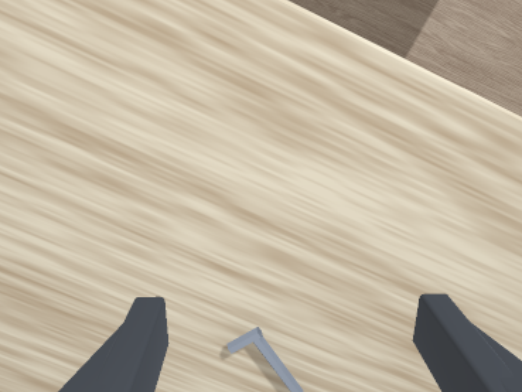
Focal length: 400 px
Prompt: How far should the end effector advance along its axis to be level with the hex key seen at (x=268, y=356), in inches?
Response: 3.7in more.

